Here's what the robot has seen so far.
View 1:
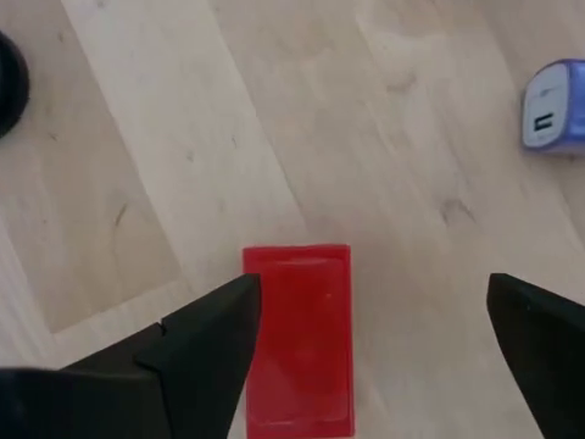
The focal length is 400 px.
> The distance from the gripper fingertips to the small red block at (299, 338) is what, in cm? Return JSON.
{"estimate_cm": 3.0}
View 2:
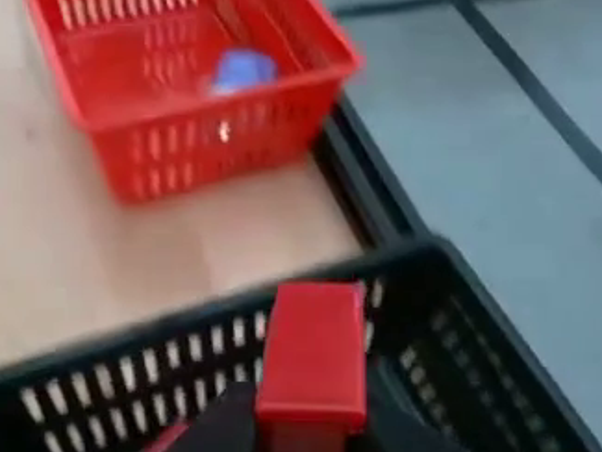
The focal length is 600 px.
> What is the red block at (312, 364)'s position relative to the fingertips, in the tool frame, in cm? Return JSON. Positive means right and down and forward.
{"right_cm": 0.2, "down_cm": -1.4, "forward_cm": -1.1}
